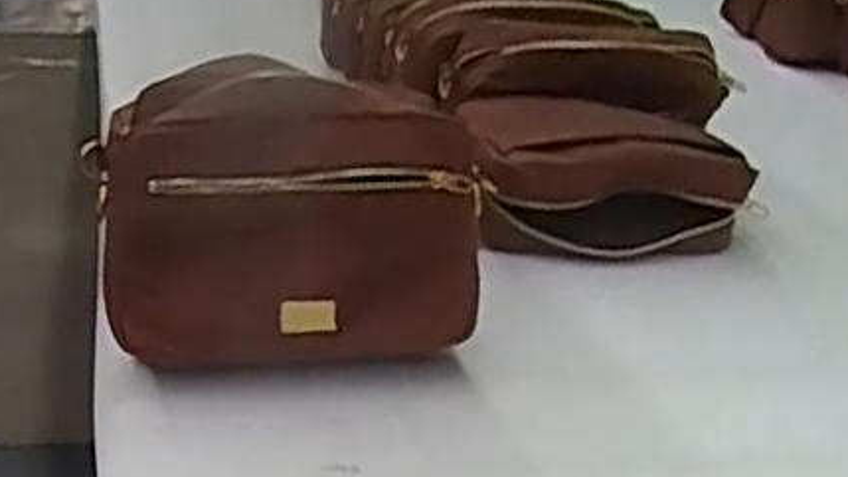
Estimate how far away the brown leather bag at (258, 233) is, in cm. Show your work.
Edge pixels: (100, 213), (477, 213)
Real size ≈ 19.3 cm
Apparent size = 477 − 100 = 377 px
Focal length ≈ 1170 px
Distance from the camera = focal length × real size / apparent size = 1170 × 19.3 / 377 = 59.9 cm
